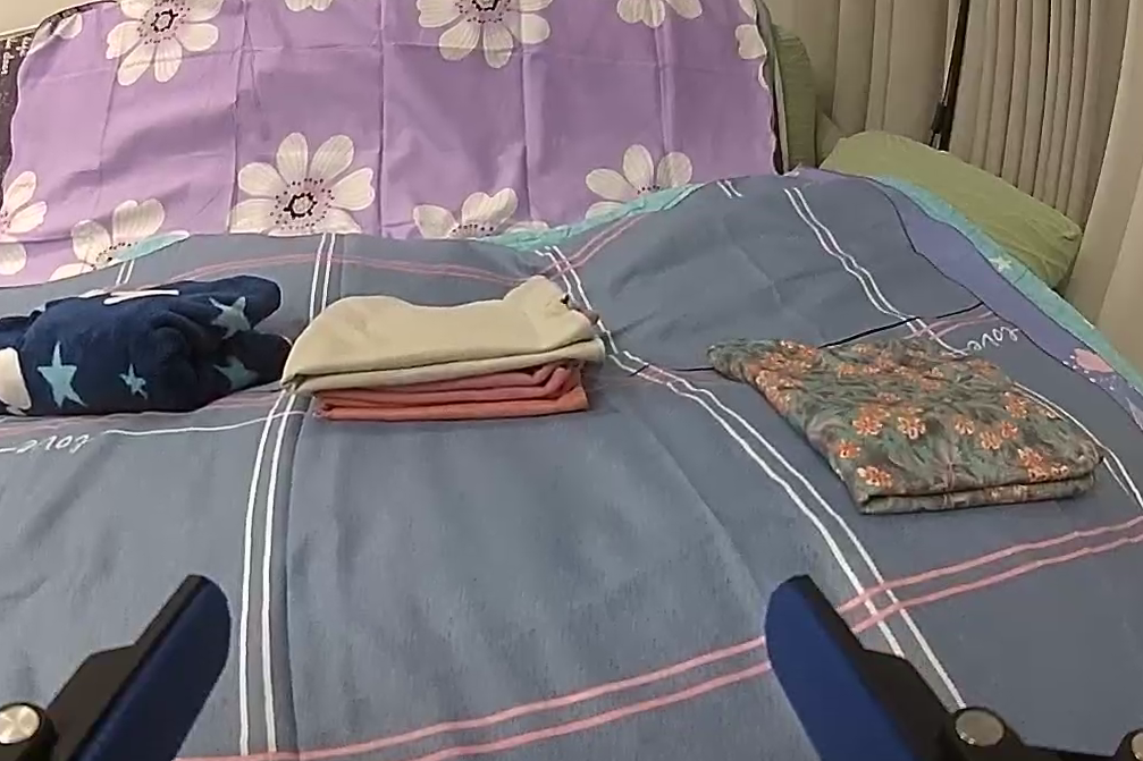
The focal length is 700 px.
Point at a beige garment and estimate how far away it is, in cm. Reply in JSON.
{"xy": [364, 339], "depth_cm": 51.4}
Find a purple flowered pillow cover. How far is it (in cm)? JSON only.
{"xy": [484, 89], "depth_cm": 111.8}
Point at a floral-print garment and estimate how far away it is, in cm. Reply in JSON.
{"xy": [919, 426], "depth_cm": 38.6}
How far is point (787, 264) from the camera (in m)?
0.739
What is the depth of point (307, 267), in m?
0.791
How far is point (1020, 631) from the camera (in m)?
0.277
